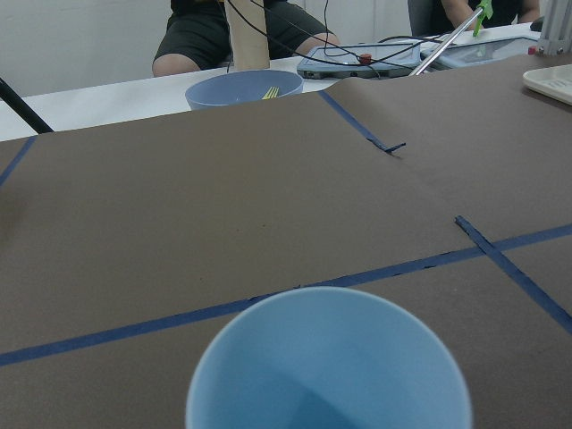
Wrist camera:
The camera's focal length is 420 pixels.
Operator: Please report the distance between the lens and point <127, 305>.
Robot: ~10.7 in
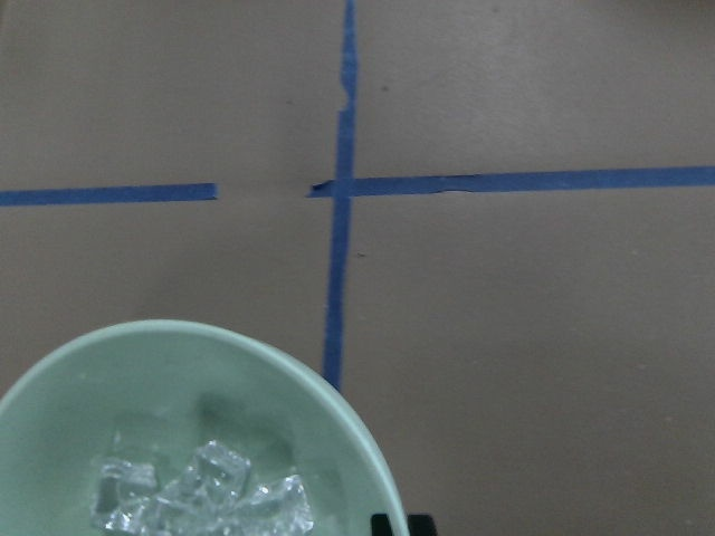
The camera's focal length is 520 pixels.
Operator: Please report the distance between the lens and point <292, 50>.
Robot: ~11.9 in
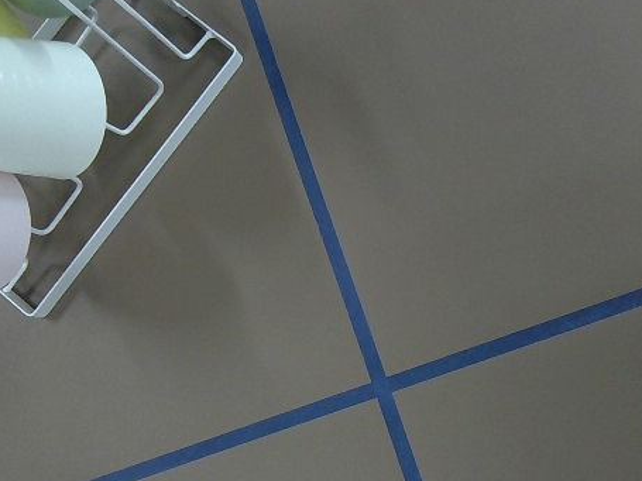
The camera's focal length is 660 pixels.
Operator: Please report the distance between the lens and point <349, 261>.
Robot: ~16.6 in
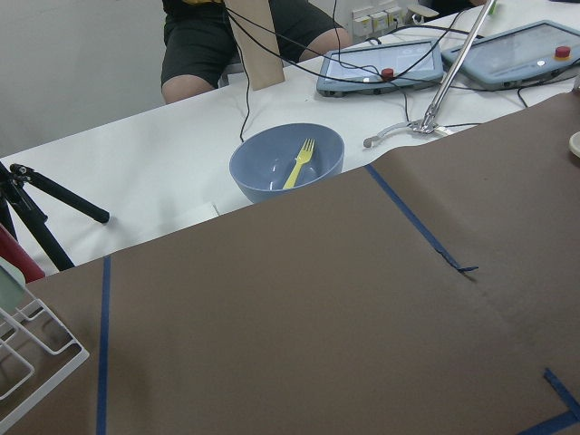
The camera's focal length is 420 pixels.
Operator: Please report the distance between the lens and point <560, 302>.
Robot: ~16.3 in
